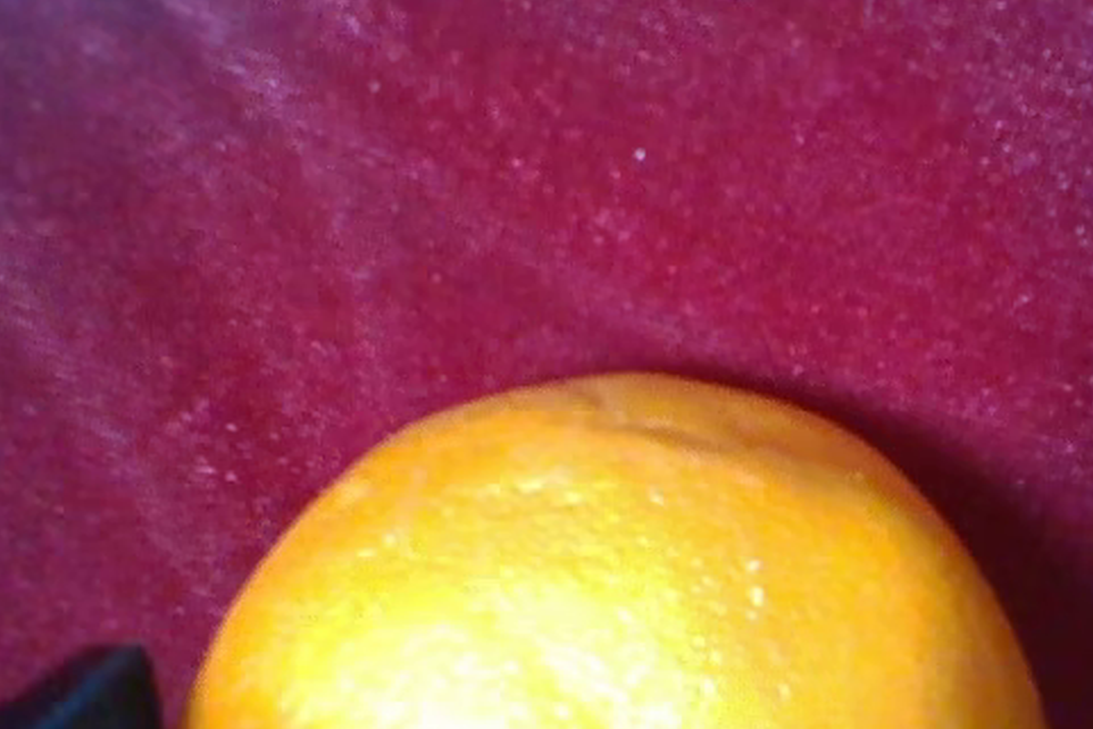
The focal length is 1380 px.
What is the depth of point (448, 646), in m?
0.098
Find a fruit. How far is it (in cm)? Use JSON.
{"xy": [612, 671], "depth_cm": 9.5}
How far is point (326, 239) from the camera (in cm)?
13.4
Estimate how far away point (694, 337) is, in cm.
13.7
